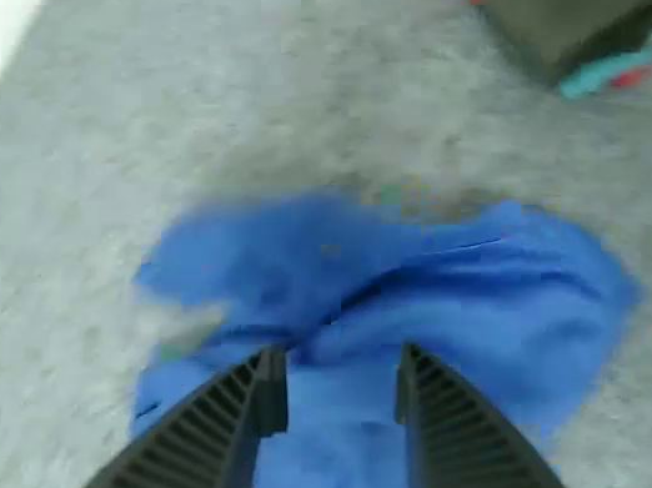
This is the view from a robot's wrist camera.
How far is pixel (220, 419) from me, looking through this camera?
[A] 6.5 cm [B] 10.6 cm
B
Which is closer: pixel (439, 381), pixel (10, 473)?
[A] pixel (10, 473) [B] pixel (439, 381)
B
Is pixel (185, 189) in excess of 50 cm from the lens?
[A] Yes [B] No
B
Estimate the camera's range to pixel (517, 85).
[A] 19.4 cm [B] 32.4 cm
B
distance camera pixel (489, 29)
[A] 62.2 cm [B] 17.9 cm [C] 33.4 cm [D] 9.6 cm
C
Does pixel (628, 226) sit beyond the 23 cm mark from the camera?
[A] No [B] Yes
B
